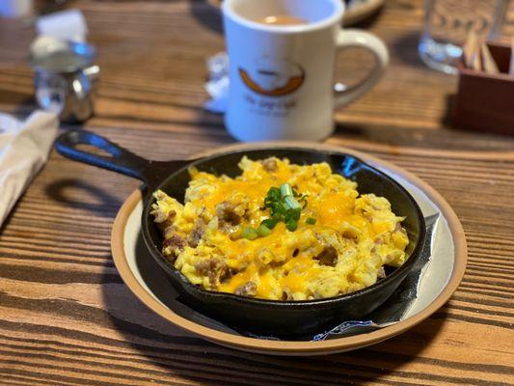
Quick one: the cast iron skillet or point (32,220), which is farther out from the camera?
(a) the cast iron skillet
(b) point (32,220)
(b)
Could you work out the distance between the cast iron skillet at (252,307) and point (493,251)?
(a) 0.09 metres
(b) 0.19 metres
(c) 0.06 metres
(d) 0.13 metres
(b)
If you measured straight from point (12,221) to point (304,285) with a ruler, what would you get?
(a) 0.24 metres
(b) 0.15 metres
(a)
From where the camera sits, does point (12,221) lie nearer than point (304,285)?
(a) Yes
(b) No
(b)
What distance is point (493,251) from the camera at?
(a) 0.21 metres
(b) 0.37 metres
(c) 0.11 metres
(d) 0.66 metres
(d)
